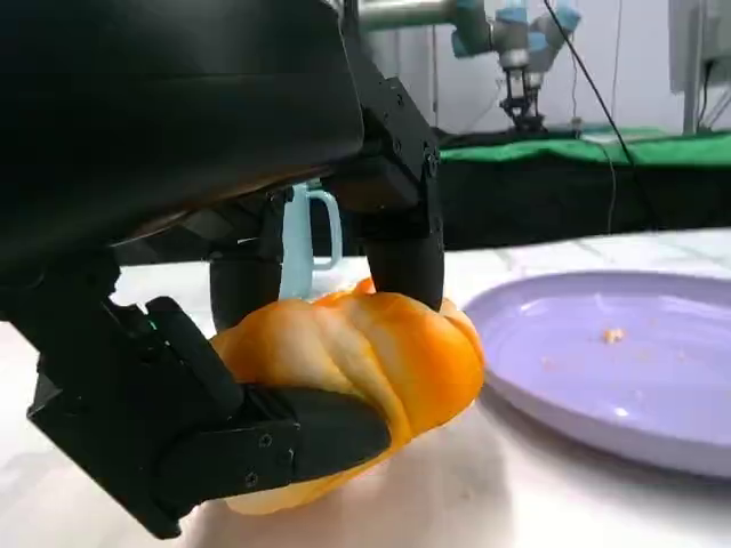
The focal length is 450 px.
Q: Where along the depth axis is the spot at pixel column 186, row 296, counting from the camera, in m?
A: 0.432 m
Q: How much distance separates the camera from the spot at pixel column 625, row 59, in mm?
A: 1916 mm
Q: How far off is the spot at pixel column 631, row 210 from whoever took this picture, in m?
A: 0.797 m
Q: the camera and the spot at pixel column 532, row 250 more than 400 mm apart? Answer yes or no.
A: Yes
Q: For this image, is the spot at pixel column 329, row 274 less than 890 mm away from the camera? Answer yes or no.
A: Yes
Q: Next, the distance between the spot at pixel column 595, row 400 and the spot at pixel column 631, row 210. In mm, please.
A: 713 mm
